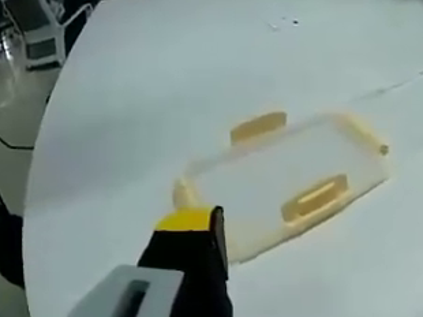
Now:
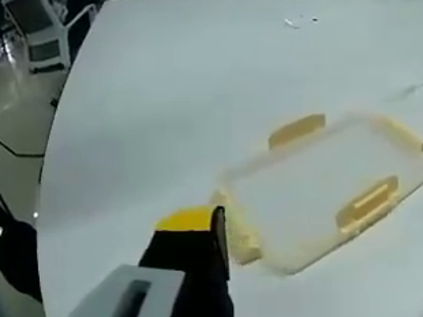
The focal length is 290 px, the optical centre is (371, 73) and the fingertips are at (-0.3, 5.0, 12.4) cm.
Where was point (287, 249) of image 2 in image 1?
[238, 239]
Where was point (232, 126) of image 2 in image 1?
[203, 122]
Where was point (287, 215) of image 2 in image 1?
[242, 207]
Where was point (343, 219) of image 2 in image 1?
[288, 213]
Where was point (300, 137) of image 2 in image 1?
[262, 134]
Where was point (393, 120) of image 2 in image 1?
[355, 122]
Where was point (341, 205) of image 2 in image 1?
[286, 200]
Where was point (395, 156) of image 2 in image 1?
[355, 156]
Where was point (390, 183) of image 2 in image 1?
[338, 182]
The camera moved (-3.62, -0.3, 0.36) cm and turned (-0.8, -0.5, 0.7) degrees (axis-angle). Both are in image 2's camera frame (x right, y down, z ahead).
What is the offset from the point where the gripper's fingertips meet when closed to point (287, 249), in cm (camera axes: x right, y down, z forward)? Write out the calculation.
Same point in image 1: (238, 239)
Lens distortion: too large to triangulate
Depth by eye ≈ 17.7 cm
Right of the camera ≈ -6.2 cm
Down from the camera ≈ 12.9 cm
From the fingertips = (right, down, depth) − fingertips = (-6.2, 12.9, 17.7) − (-0.3, 5.0, 12.4) = (-5.9, 7.9, 5.3) cm
Between the fingers? no
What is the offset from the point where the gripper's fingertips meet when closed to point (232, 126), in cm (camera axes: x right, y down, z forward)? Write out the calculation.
Same point in image 1: (203, 122)
Lens distortion: too large to triangulate
Depth by eye ≈ 28.1 cm
Right of the camera ≈ -14.9 cm
Down from the camera ≈ 5.7 cm
From the fingertips = (right, down, depth) − fingertips = (-14.9, 5.7, 28.1) − (-0.3, 5.0, 12.4) = (-14.6, 0.7, 15.7) cm
Between the fingers? no
